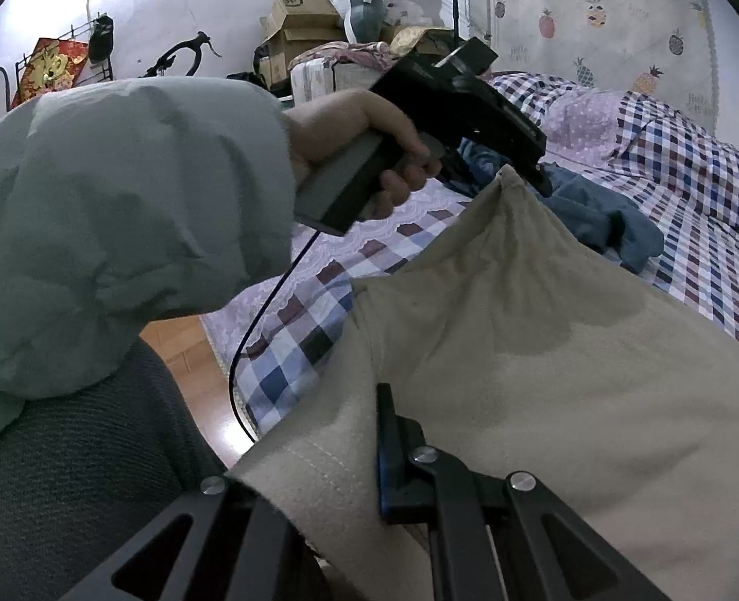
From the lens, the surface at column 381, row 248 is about 0.30 m away.
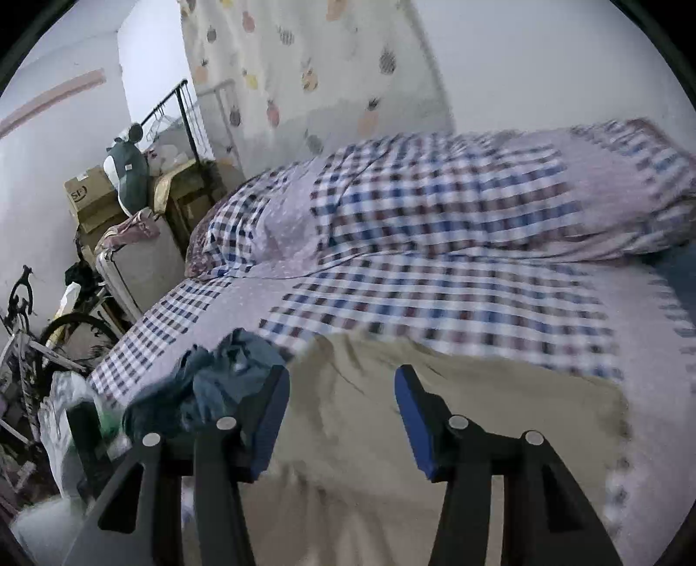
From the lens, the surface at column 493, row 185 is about 0.48 m away.
